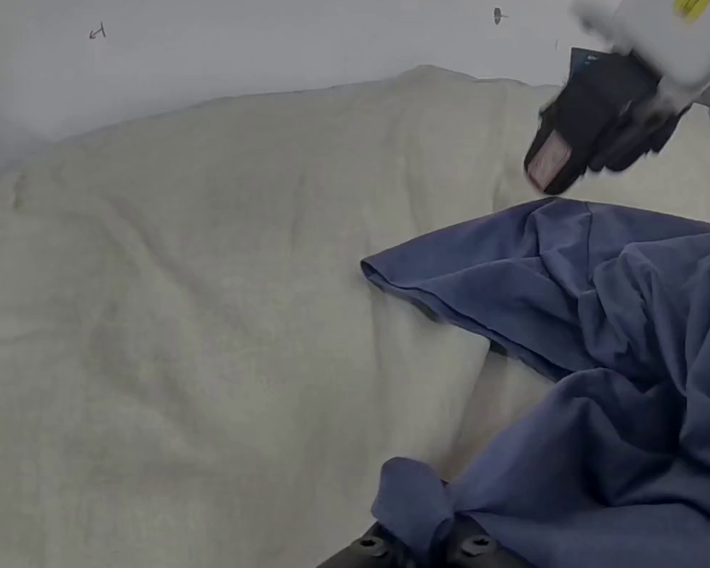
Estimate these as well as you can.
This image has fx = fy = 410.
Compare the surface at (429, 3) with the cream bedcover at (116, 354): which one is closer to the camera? cream bedcover at (116, 354)
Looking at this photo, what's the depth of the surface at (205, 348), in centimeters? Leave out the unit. 22.9
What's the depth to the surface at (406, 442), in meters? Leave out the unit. 0.172
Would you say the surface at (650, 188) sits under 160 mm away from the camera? No
